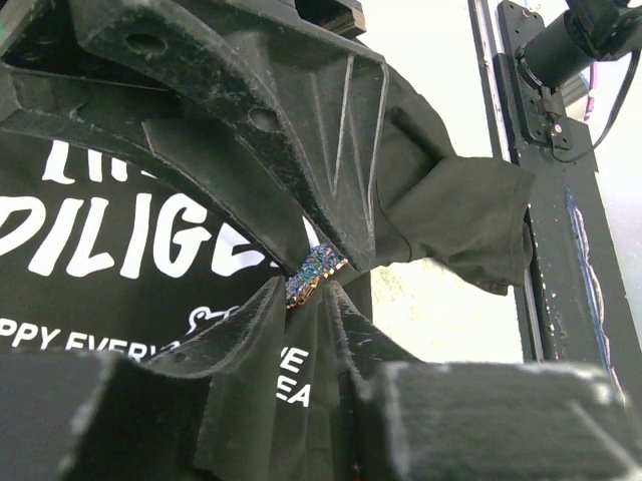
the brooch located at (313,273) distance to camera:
15.6 centimeters
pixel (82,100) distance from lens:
10.6 centimeters
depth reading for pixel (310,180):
11.8 centimeters
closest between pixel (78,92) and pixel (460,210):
Pixel (78,92)
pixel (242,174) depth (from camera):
14.4 centimeters
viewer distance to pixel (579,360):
35.4 centimeters
